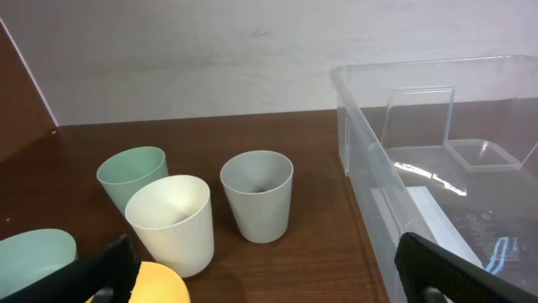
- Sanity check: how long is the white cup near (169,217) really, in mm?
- I make the white cup near (169,217) about 100 millimetres.
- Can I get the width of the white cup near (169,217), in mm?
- 67 millimetres, roughly.
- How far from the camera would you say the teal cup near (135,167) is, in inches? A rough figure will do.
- The camera is 14 inches from the teal cup near (135,167).
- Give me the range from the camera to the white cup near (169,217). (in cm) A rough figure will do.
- The depth is 30 centimetres.
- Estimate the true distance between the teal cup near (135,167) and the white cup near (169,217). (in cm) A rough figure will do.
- I get 10 centimetres.
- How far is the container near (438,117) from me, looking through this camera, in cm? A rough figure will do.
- That's 42 centimetres.
